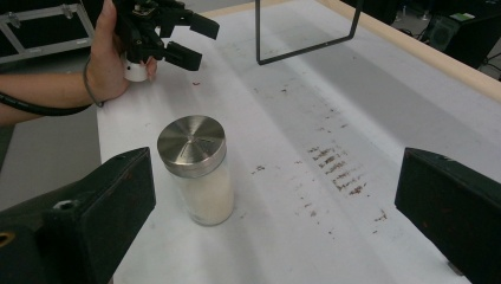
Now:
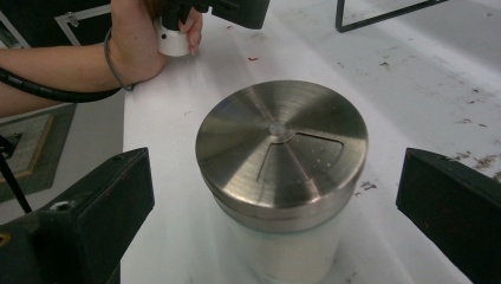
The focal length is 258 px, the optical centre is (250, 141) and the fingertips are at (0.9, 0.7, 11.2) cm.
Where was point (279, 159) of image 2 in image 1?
[192, 148]
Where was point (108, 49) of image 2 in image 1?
[86, 77]
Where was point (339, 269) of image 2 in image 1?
[237, 211]
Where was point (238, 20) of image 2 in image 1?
[181, 65]
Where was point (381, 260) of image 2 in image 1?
[260, 206]
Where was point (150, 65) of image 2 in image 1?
[118, 88]
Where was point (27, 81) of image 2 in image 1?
[19, 100]
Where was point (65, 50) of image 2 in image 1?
[50, 77]
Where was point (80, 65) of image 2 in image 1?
[63, 88]
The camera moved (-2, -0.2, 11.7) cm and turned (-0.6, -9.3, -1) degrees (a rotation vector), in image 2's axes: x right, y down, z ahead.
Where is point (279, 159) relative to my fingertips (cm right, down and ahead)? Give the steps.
In image 1: (192, 148)
Lens distortion: small
Without the rotation = (192, 148) rotated by (0.6, 9.3, 1) degrees = (235, 145)
Parallax in x = 235 - 279 = -44 px
Pixels from centre = 235 - 250 = -15 px
Depth = (focal length * move right - pixels from centre * move ahead) / parallax = (258 * (-2) - (-15) * 11.7) / (-44) = (-516 - (-175.5)) / (-44) = -340.5 / (-44) = 7.7 cm
Right of the camera = (x - centre x) * depth / focal length = (279 - 250) * 7.7 / 258 = 0.9 cm
Down from the camera = (y - centre y) * depth / focal length = (159 - 141) * 7.7 / 258 = 0.5 cm
Offset = (right, down, depth) - fingertips = (0.9, 0.5, 7.7) - (0.9, 0.7, 11.2) = (0.0, -0.2, -3.5) cm
Between the fingers? maybe
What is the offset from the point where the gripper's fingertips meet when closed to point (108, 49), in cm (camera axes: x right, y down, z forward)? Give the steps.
In image 1: (86, 77)
Lens distortion: small
Without the rotation = (86, 77) rotated by (0.6, 9.3, 1) degrees = (140, 77)
Parallax in x = 140 - 108 = 32 px
Pixels from centre = 140 - 250 = -110 px
Depth = (focal length * move right - pixels from centre * move ahead) / parallax = (258 * (-2) - (-110) * 11.7) / 32 = (-516 - (-1287)) / 32 = 771 / 32 = 24.1 cm
Right of the camera ~ -13.4 cm
Down from the camera ~ -8.8 cm
Offset = (right, down, depth) - fingertips = (-13.4, -8.8, 24.1) - (0.9, 0.7, 11.2) = (-14.3, -9.5, 12.9) cm
Between the fingers? no
